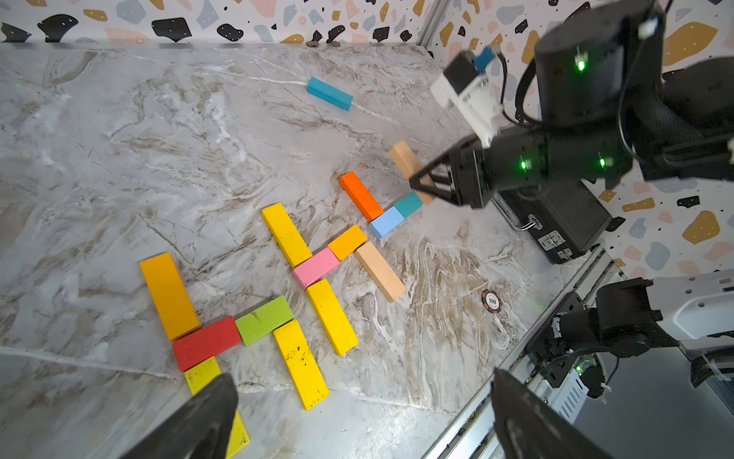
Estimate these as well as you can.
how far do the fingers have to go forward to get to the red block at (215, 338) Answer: Approx. 141 millimetres.
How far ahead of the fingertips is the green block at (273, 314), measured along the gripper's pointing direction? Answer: Roughly 176 millimetres ahead of the tips.
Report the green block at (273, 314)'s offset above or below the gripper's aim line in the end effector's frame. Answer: Move the gripper 128 millimetres down.
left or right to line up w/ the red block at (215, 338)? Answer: Left, as far as I can tell.
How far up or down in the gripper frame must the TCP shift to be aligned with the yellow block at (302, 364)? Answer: You'd move 166 millimetres down.
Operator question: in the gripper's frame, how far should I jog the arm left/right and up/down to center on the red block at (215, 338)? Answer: You'd move 159 millimetres left and 128 millimetres down.
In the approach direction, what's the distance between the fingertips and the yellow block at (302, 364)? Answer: 142 millimetres forward.
